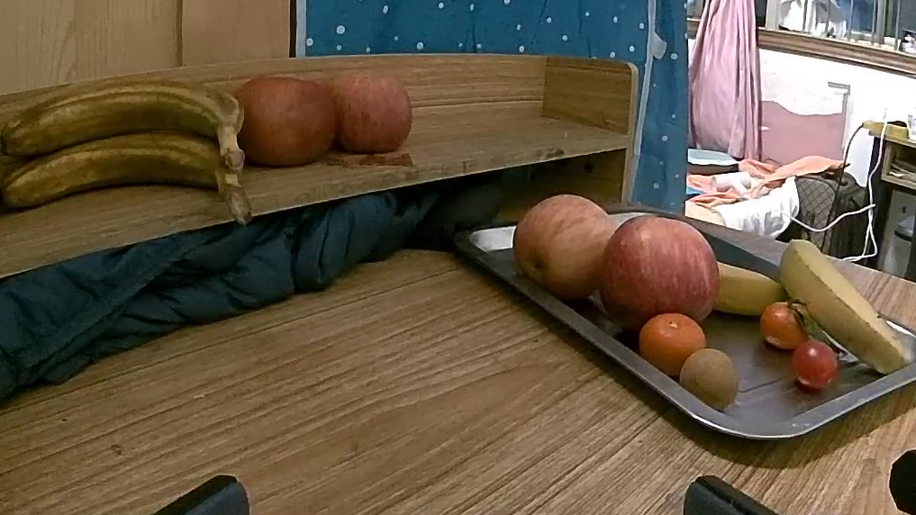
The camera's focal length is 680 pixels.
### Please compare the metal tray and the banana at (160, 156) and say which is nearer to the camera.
the metal tray

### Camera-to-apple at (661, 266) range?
roughly 32.3 centimeters

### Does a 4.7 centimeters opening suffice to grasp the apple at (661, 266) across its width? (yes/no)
no

